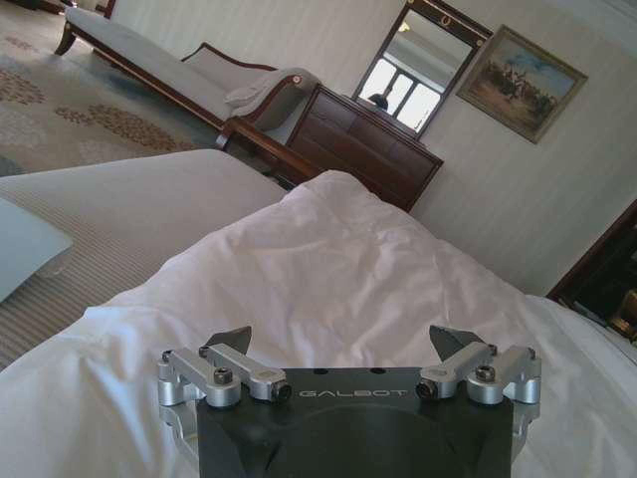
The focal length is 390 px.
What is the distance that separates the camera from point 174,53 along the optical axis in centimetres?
359.6

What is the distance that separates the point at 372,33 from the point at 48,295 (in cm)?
337.7

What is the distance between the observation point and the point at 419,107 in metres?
3.355

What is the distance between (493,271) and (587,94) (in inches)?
64.53

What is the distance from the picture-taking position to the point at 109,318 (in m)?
0.371

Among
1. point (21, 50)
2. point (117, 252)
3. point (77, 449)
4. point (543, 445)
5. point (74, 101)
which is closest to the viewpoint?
point (77, 449)

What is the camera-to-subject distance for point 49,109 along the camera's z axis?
2145 millimetres

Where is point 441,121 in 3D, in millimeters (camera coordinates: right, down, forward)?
(1044, -1063, 3378)

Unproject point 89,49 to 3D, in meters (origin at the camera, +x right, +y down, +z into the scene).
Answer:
(-2.153, -1.823, 3.616)

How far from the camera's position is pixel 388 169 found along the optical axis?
309.6cm

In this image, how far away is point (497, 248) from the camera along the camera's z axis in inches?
141.61

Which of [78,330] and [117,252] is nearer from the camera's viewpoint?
[78,330]

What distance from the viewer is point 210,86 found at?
303.8 cm

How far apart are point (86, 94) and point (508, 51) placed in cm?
317.8

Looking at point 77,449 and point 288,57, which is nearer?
point 77,449

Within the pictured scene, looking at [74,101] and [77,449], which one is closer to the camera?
[77,449]

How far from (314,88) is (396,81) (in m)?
0.783

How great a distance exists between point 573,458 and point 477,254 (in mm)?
3169

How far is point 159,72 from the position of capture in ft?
9.580

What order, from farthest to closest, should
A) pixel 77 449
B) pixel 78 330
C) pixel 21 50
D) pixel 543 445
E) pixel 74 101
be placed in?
pixel 21 50
pixel 74 101
pixel 543 445
pixel 78 330
pixel 77 449

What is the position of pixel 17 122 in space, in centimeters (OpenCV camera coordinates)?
(-143.7, -58.0, 184.4)

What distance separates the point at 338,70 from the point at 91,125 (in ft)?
6.732

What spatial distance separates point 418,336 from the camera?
0.725 metres
